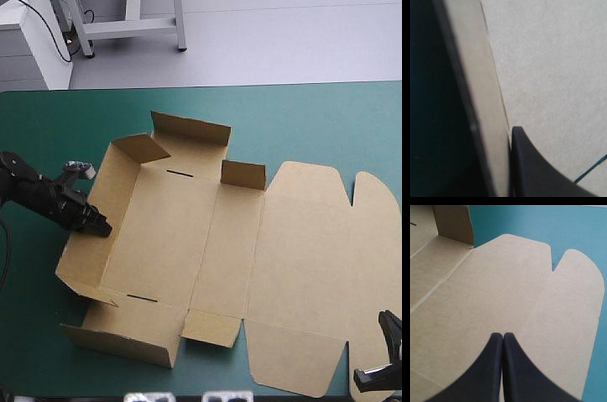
**Question:** What left-right shift would put the TCP in line with the lid located at column 492, row 295, in m? Tell me briefly.
**Answer:** Roughly 0.017 m left.

**Question:** What's the along-axis gap between the gripper tips and the lid located at column 492, row 295, in m? Tell me briefly.
**Answer:** 0.243 m along the approach axis.

